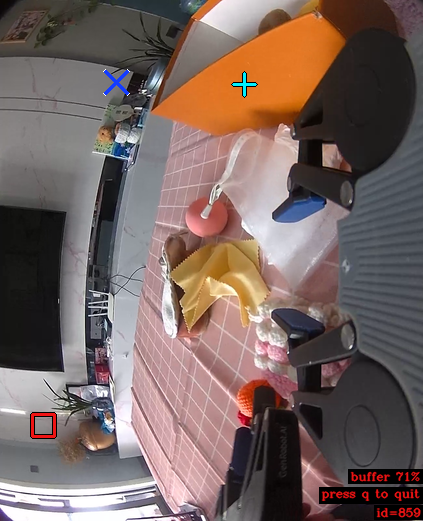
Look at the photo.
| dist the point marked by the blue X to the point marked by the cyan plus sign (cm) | 182 |
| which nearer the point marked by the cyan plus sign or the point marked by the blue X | point marked by the cyan plus sign |
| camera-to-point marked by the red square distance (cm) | 144 |
